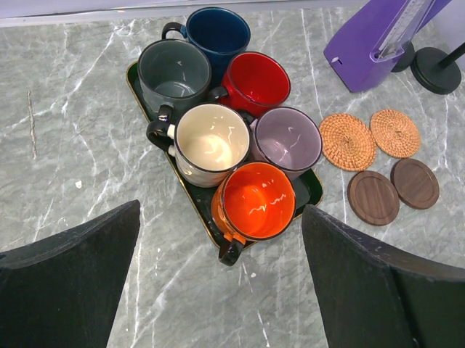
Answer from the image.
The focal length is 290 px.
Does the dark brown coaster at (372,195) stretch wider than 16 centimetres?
Nope
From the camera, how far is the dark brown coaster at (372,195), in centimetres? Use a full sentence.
The dark brown coaster at (372,195) has a depth from the camera of 44.8 centimetres.
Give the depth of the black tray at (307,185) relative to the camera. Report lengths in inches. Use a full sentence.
Relative to the camera, the black tray at (307,185) sits at a depth of 17.0 inches.
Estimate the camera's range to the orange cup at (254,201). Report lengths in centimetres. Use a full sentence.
The orange cup at (254,201) is at a depth of 39.2 centimetres.
